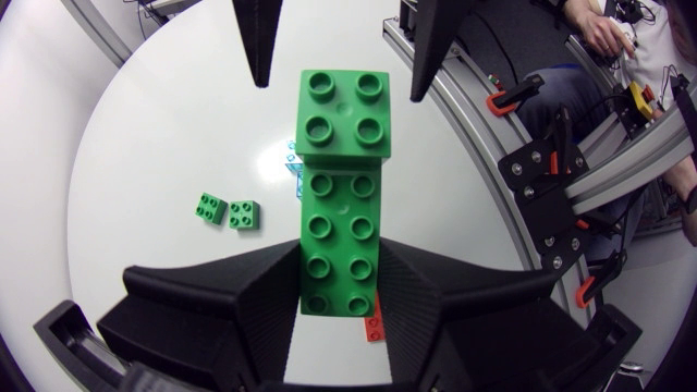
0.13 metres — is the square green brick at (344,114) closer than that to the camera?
Yes
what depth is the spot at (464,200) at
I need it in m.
0.26
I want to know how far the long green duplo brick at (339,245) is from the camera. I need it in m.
0.09
